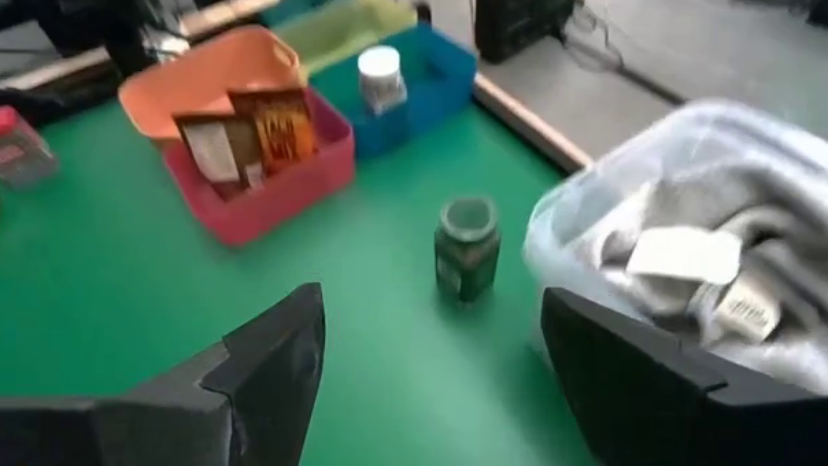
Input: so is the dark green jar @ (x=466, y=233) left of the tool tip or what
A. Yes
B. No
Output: B
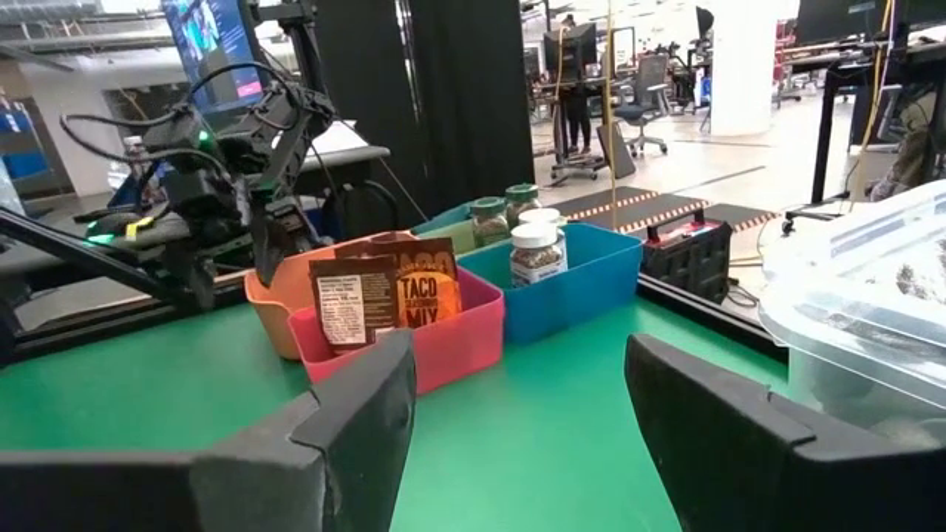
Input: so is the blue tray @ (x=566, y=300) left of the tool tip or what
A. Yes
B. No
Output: B
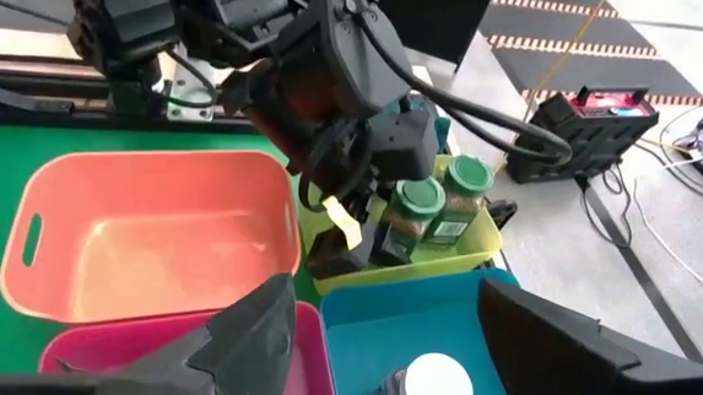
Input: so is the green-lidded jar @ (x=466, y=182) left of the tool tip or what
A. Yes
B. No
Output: B
